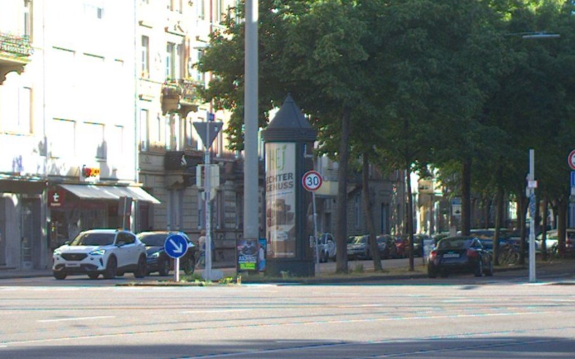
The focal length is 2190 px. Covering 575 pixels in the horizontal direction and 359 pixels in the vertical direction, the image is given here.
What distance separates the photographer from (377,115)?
73.8 m

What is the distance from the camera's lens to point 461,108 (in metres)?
69.8

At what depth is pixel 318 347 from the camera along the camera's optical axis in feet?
75.6

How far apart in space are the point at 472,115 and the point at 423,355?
49.0 m

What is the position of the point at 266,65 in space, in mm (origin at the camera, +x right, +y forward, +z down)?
(-598, 61783, -3194)

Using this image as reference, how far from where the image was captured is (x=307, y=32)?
68.8 metres

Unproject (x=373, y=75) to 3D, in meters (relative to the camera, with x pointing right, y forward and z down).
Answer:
(2.67, 68.73, -3.25)

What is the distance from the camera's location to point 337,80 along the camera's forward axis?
6785 cm

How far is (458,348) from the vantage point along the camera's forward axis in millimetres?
22641

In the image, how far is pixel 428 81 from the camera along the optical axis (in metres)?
68.6

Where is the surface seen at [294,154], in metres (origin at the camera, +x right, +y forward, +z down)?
(0.21, 65.26, -0.74)

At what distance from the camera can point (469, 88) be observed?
69.3 m

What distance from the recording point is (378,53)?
220ft
